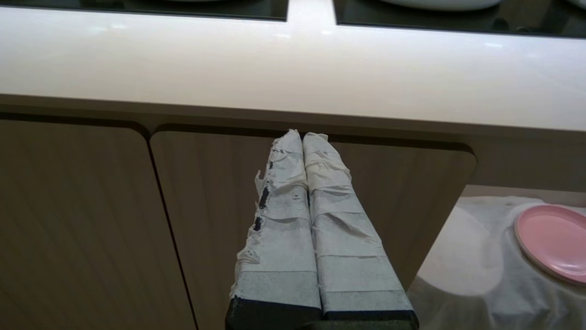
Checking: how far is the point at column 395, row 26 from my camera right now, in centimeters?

63.3

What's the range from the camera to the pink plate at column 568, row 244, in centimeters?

84.0

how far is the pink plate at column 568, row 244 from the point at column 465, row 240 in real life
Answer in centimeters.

22.5

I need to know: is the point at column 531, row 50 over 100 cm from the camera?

No.

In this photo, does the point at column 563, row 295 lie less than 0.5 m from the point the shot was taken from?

No.

